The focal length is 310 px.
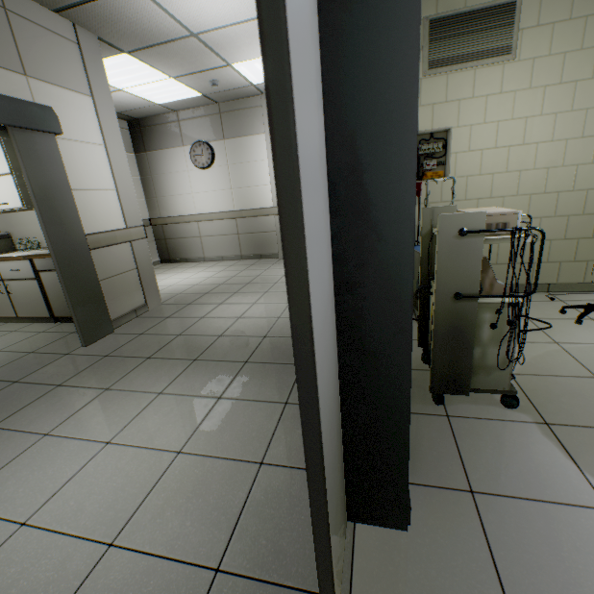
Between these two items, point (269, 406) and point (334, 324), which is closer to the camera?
point (334, 324)

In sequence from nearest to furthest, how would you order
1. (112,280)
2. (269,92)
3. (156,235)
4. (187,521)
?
(269,92)
(187,521)
(112,280)
(156,235)

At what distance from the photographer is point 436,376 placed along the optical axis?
5.99 feet

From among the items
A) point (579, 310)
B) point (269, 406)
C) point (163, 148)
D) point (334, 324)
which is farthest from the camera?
point (163, 148)

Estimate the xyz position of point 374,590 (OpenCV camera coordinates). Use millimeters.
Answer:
(268, 1022, 1070)

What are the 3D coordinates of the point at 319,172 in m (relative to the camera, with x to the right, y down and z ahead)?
(0.06, -0.31, 0.76)

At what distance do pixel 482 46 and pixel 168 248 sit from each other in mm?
7038

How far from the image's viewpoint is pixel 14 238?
4.52 metres

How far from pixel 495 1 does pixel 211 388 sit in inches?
169

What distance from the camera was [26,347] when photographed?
3438 millimetres

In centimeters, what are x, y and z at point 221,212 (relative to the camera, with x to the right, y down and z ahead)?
(-174, -194, 707)

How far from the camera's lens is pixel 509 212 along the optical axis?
1.57m

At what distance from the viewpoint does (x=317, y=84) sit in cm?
75

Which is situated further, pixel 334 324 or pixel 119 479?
pixel 119 479

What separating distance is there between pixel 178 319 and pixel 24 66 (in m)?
2.81

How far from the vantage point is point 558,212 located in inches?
130

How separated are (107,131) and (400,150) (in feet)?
13.5

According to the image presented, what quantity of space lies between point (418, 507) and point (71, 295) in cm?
349

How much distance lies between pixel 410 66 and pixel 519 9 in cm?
346

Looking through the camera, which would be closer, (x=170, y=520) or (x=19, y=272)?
(x=170, y=520)

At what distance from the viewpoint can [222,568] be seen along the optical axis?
3.85 ft

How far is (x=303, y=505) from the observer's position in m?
1.39

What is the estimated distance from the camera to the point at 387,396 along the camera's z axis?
1067mm
